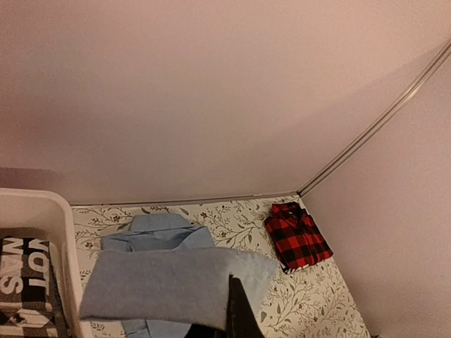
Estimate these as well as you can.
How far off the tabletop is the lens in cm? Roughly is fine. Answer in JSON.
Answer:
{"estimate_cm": 49}
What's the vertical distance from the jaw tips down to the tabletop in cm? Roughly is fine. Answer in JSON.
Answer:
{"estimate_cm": 40}
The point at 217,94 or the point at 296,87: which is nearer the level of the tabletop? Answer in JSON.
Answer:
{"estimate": "point at 217,94"}
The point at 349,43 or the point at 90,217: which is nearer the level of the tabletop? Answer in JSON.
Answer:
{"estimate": "point at 90,217"}
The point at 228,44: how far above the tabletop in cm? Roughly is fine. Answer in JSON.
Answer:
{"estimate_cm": 41}
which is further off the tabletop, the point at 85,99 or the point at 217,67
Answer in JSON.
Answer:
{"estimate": "point at 217,67"}
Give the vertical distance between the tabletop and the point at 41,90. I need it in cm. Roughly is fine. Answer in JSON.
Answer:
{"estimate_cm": 28}
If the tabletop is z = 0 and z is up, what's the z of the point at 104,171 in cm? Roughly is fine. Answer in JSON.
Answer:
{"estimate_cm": 11}
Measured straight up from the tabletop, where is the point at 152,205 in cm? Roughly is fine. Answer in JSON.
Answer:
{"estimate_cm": 0}
